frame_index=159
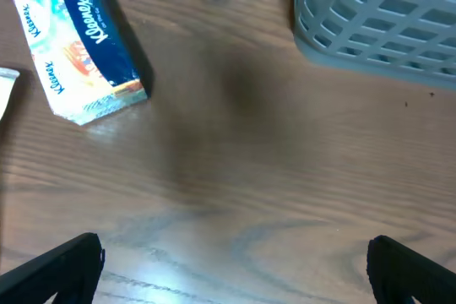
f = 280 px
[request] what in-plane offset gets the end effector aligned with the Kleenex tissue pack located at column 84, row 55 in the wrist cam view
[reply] left by 12.4 centimetres; up by 4.5 centimetres
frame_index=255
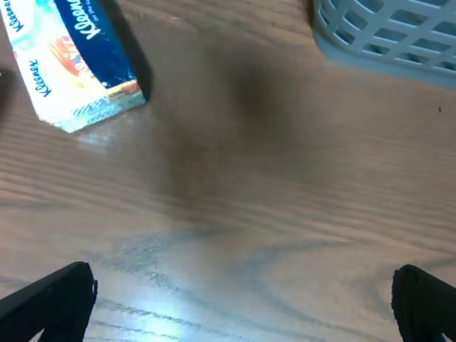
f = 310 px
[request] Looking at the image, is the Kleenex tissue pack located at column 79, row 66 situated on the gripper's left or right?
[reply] left
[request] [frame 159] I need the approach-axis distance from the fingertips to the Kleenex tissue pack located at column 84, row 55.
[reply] about 16.8 centimetres
